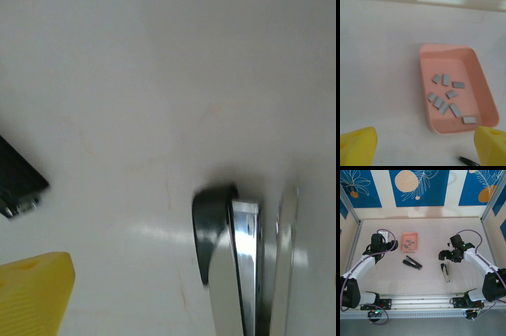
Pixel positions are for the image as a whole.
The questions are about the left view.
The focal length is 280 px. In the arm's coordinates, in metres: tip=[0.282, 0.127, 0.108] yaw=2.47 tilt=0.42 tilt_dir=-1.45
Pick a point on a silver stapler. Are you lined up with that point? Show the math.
Silver stapler: at (239, 258)
Where the gripper would land: (242, 205)
Gap right in the picture ≈ -0.001 m
Gap up in the picture ≈ -0.033 m
Picture right, in the arm's axes = (cos(yaw), sin(yaw)) = (cos(2.47), sin(2.47)) = (-0.783, 0.622)
Picture up, in the arm's axes = (-sin(yaw), cos(yaw)) = (-0.622, -0.783)
Move = gap right · picture right + gap up · picture up = -0.001 · (-0.783, 0.622) + (-0.033) · (-0.622, -0.783) = (0.021, 0.025) m
Target = tip + move = (0.282, 0.127) + (0.021, 0.025) = (0.303, 0.152) m
Distance to move = √(0.021² + 0.025²) = 0.033 m
Lined up (within 0.02 m)? 0.033 ≥ 0.02, so no
